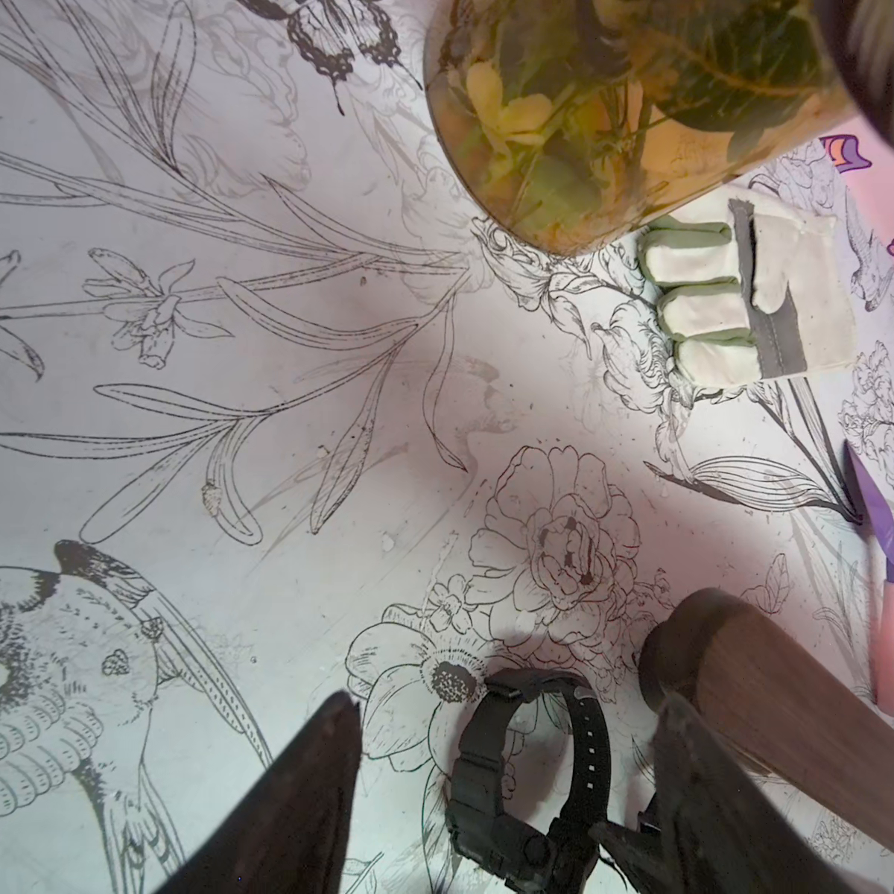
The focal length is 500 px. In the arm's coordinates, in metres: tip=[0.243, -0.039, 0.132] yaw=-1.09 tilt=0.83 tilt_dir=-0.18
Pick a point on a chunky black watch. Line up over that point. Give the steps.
Chunky black watch: pixel (477, 821)
Spot straight below the gripper: (336, 618)
Gap right in the image ≈ -0.021 m, after correcting for the viewing angle (in raw pixels, the point is right of the landing spot)
Gap up in the image ≈ -0.001 m
Image right, in the arm's axes = (cos(yaw), sin(yaw)) = (cos(-1.09), sin(-1.09)) = (0.462, -0.887)
Image up, in the arm's axes = (-sin(yaw), cos(yaw)) = (0.887, 0.462)
Move = gap right × image right + gap up × image up = -0.021 × (0.462, -0.887) + (-0.001) × (0.887, 0.462) = (-0.011, 0.018) m
New position = tip + move = (0.243, -0.039) + (-0.011, 0.018) = (0.232, -0.021) m
Length of the move = √((-0.011)² + 0.018²) = 0.021 m
Lined up before the move (within 0.02 m)? 0.021 ≥ 0.02, so no
